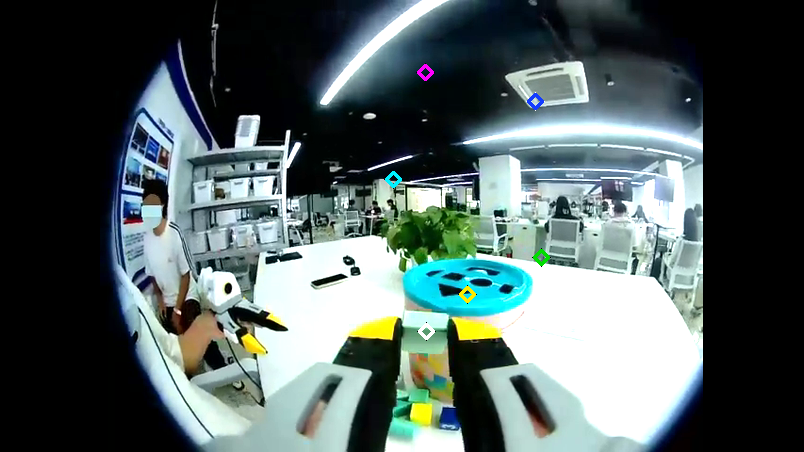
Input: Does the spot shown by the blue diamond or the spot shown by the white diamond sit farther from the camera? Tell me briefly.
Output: The spot shown by the blue diamond, I'd say.
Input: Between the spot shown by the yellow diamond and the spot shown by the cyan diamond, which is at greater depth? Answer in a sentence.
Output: The spot shown by the cyan diamond is further.
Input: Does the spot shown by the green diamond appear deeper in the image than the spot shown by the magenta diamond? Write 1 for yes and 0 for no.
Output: 1
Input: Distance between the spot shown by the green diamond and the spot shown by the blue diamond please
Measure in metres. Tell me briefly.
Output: Around 2.46 m, point to point.
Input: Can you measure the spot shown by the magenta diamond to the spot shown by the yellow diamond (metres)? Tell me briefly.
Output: Around 2.62 m, point to point.
